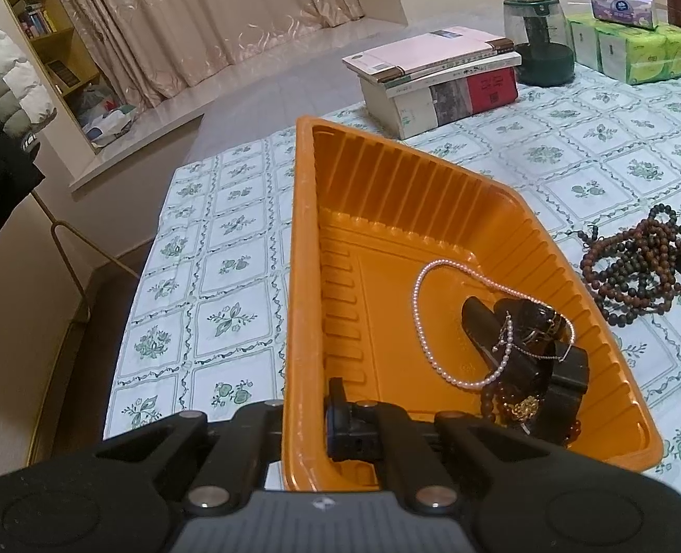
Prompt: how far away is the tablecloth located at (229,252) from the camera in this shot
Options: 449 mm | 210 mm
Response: 449 mm

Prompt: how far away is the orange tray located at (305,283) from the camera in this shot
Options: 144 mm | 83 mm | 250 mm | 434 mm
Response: 144 mm

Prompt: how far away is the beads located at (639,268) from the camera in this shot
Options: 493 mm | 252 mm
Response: 252 mm

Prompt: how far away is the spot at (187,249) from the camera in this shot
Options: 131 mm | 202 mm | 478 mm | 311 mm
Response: 478 mm

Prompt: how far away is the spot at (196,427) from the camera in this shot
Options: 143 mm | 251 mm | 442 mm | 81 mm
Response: 81 mm

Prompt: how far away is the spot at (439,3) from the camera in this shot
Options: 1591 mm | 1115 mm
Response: 1115 mm

